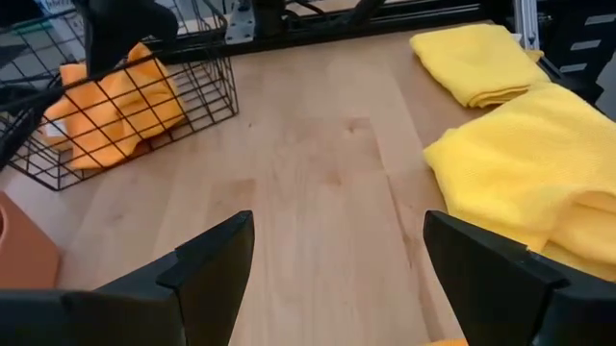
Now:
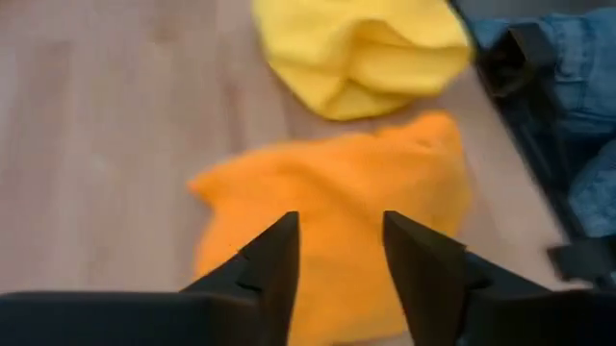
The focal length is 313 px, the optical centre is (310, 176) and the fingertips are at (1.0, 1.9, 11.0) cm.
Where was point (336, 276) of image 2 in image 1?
out of view
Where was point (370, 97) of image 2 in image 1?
[577, 261]
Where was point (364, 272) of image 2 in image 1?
out of view
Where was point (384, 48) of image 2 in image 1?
[603, 216]
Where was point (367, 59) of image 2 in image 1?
[577, 223]
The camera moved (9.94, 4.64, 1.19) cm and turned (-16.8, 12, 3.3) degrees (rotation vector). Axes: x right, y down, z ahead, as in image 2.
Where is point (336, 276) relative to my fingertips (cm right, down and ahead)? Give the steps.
Same point in image 1: out of view, so can't triangulate
Estimated depth ~ 18.9 cm
Right of the camera = (x - centre x) * depth / focal length = (336 - 310) * 18.9 / 313 = 1.6 cm
Down from the camera = (y - centre y) * depth / focal length = (276 - 176) * 18.9 / 313 = 6.0 cm
From the fingertips = (right, down, depth) - fingertips = (1.6, 6.0, 18.9) - (1.0, 1.9, 11.0) = (0.6, 4.1, 7.9) cm
Between the fingers? no
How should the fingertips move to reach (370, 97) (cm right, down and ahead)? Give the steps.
Same point in image 1: (577, 261)
Lens distortion: small
With the camera's turn undone = (577, 261) rotated by (16.8, -12, -3.3) degrees = (476, 151)
Parallax in x = 476 - 370 = 106 px
Pixels from centre = 476 - 310 = 166 px
Depth = (focal length * move right - pixels from centre * move ahead) / parallax = (313 * 9.94 - 166 * 1.19) / 106 = (3111.22 - 197.54) / 106 = 2913.68 / 106 = 27.5 cm
Right of the camera = (x - centre x) * depth / focal length = (370 - 310) * 27.5 / 313 = 5.3 cm
Down from the camera = (y - centre y) * depth / focal length = (97 - 176) * 27.5 / 313 = -6.9 cm
From the fingertips = (right, down, depth) - fingertips = (5.3, -6.9, 27.5) - (1.0, 1.9, 11.0) = (4.3, -8.8, 16.5) cm
Between the fingers? no
